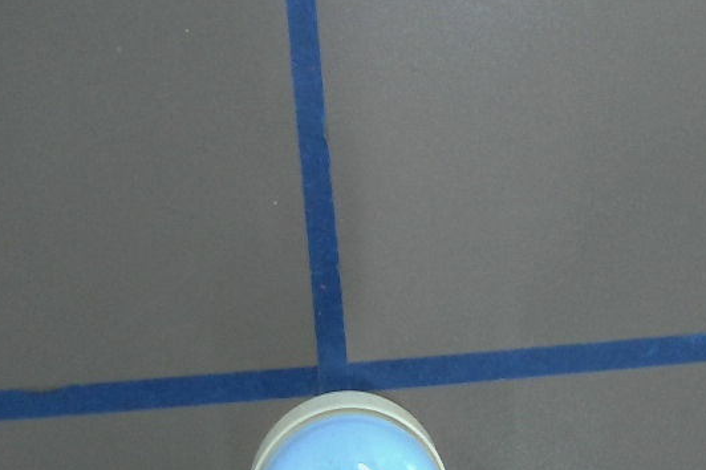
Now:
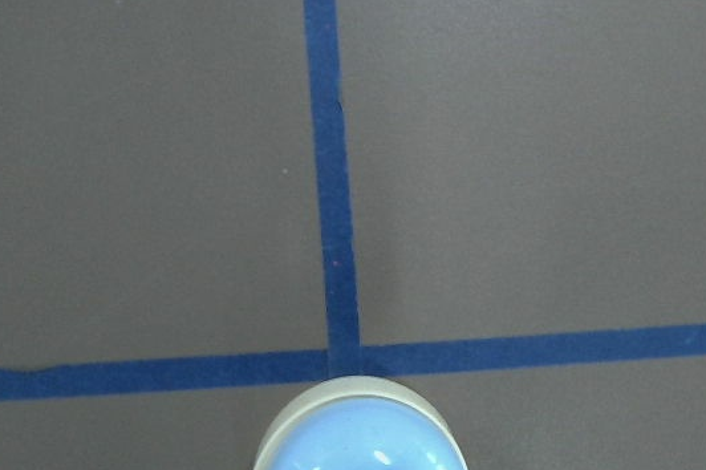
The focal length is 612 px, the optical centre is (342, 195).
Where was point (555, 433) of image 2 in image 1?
[528, 440]
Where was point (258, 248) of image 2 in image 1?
[251, 275]
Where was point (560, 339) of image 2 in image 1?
[532, 353]
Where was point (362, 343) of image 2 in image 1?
[349, 359]
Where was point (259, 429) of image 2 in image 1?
[255, 441]
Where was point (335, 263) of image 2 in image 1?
[322, 287]
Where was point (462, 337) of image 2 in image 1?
[441, 354]
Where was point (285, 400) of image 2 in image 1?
[278, 414]
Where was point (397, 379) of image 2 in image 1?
[382, 392]
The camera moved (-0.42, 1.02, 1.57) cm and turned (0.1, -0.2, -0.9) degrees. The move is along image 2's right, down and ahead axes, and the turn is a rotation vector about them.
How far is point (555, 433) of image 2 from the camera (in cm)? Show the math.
Match in image 1: (528, 440)
Lens distortion: small
With the camera's turn undone = (528, 440) rotated by (-0.1, 0.2, 0.9) degrees = (527, 444)
Parallax in x = 527 - 555 = -28 px
Pixels from centre = 527 - 342 = 185 px
Depth = (focal length * move right - pixels from centre * move ahead) / parallax = (612 * (-0.42) - 185 * 1.57) / (-28) = (-257.04 - 290.45) / (-28) = -547.49 / (-28) = 19.6 cm
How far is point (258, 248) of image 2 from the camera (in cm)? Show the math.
Match in image 1: (251, 275)
Lens distortion: small
With the camera's turn undone = (251, 275) rotated by (-0.1, 0.2, 0.9) degrees = (252, 275)
Parallax in y = 275 - 248 = 27 px
Pixels from centre = 275 - 195 = 80 px
Depth = (focal length * move down - pixels from centre * move ahead) / parallax = (612 * 1.02 - 80 * 1.57) / 27 = (624.24 - 125.6) / 27 = 498.64 / 27 = 18.5 cm
